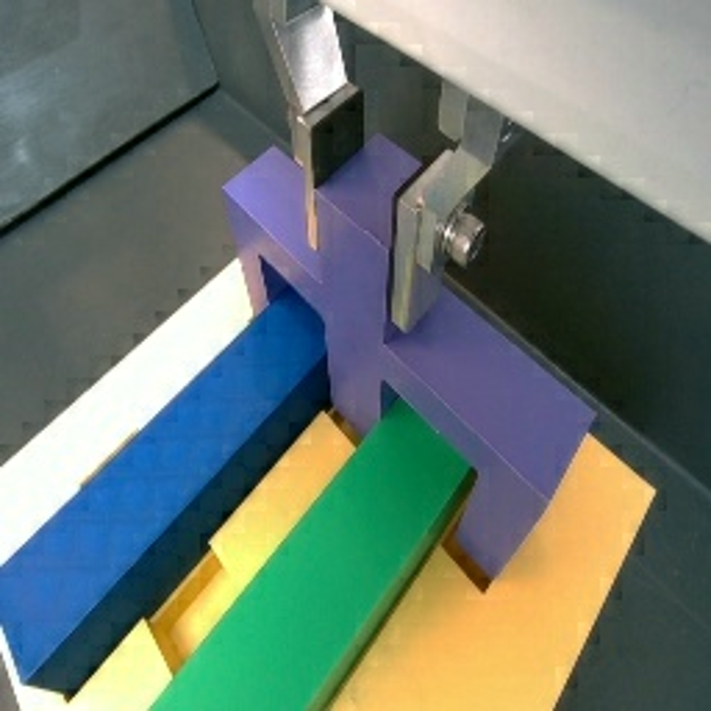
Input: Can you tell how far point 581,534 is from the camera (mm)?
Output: 183 mm
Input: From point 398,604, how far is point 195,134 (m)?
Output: 0.383 m
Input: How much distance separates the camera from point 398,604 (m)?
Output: 0.175 m
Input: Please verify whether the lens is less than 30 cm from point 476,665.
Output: yep
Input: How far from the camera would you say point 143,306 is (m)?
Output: 0.325 m
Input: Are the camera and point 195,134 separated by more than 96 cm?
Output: nope
